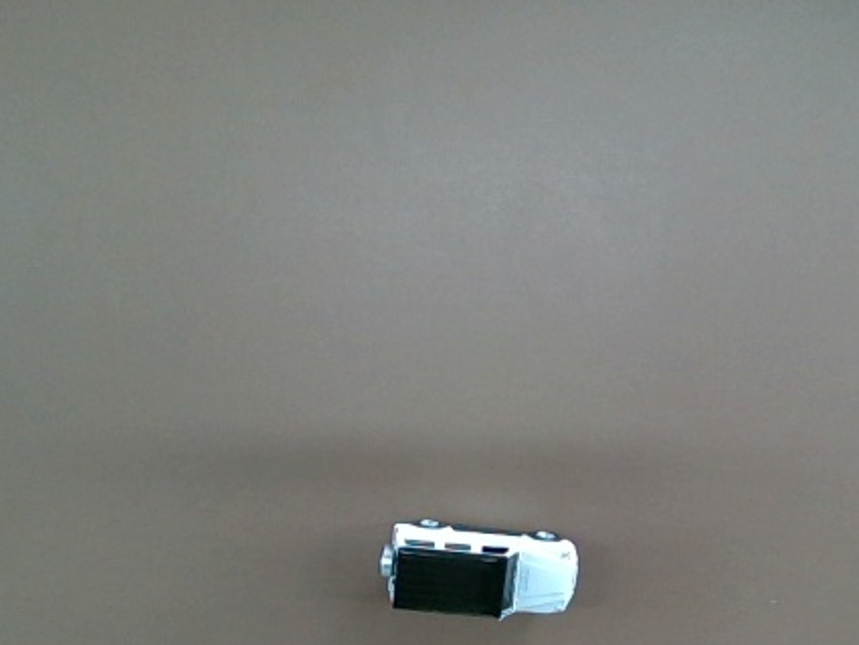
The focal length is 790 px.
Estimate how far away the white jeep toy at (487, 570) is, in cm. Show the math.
Physical size ≈ 12.9 cm
Endpoints: (380, 561), (575, 578)
Apparent size = √((575 − 380)² + (578 − 561)²) = 196 px
Distance from the camera = focal length × physical size ÷ apparent size = 790 × 12.9 ÷ 196 = 52.0 cm
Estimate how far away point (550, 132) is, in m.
0.51
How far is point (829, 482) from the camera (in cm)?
54.4
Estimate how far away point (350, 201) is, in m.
0.51
